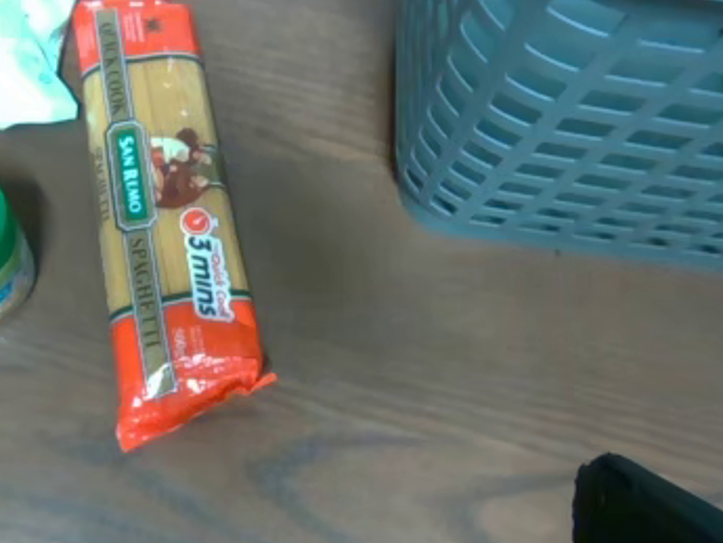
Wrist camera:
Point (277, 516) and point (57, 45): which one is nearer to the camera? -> point (277, 516)
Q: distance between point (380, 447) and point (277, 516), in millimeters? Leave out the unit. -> 74
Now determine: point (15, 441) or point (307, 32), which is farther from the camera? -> point (307, 32)
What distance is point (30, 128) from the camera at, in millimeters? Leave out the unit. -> 437
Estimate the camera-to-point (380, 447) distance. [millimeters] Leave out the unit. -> 420
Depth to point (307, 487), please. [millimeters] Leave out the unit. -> 400
